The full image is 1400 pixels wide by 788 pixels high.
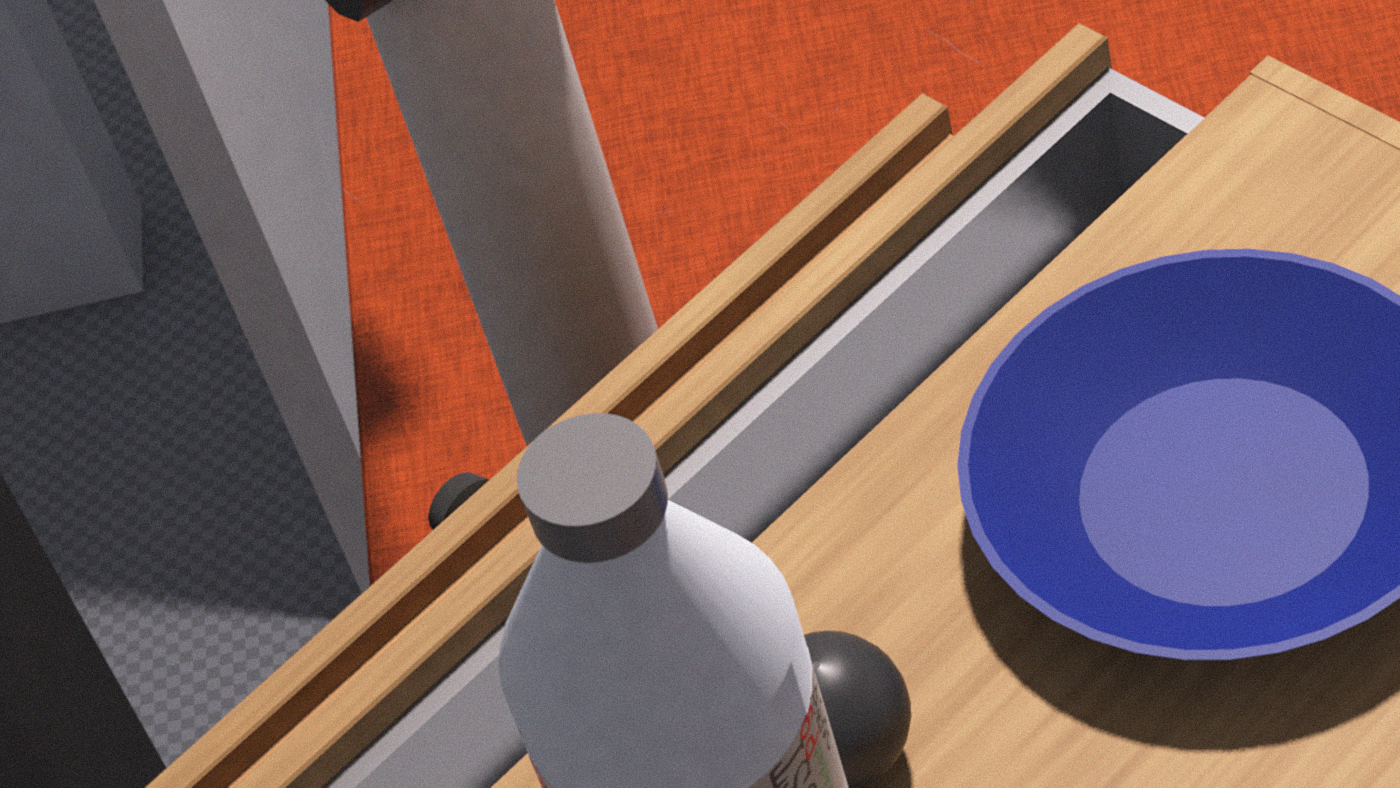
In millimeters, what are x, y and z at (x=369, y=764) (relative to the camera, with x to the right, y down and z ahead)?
(-93, 105, 964)

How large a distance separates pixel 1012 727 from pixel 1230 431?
0.110 meters

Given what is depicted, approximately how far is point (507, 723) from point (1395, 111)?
721 millimetres

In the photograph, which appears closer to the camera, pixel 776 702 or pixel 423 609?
pixel 776 702

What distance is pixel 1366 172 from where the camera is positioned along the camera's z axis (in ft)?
3.289

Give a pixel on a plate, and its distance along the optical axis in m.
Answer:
(1196,455), 0.943 m

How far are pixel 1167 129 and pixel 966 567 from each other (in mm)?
195

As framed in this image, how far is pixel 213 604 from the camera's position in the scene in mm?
2543

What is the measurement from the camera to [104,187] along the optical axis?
2.708 meters

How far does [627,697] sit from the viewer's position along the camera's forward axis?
28.91 inches

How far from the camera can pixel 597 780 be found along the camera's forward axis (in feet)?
2.456

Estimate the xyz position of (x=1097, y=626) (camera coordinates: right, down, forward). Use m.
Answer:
(0.104, 0.061, 0.891)

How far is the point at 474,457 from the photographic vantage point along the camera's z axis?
5.067ft

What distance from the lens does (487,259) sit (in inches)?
47.05

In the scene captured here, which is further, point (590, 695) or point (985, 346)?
point (985, 346)

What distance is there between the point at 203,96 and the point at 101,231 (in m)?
0.643

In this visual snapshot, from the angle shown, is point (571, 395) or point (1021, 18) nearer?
point (571, 395)

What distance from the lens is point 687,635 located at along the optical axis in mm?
732
